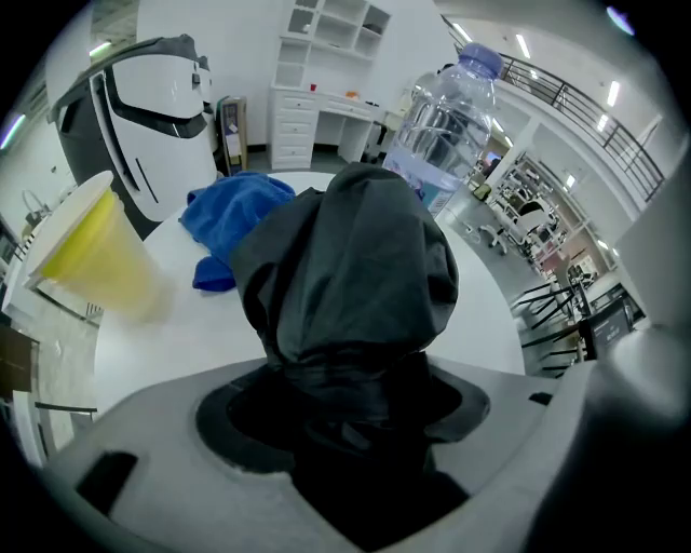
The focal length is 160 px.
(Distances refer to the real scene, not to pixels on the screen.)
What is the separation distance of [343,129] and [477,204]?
3032 millimetres

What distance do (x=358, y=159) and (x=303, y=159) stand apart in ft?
2.157

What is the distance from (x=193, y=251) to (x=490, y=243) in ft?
9.458

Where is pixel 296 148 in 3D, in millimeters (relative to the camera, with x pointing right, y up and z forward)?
(-451, 1177, 1256)

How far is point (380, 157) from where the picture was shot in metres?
2.076

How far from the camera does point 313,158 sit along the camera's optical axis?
1.661 m

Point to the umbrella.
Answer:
(350, 271)

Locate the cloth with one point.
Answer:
(232, 212)

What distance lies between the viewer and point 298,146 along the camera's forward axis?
1249 mm

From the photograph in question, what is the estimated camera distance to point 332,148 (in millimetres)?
1893

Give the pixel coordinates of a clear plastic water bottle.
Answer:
[443,130]

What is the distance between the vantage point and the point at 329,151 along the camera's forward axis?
189.9 cm

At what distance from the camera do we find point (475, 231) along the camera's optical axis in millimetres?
1924

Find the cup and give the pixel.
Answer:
(96,255)

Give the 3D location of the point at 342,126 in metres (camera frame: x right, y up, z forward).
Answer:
(-0.029, 1.911, 1.670)

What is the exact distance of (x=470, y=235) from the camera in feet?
5.888

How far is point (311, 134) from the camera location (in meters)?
1.198
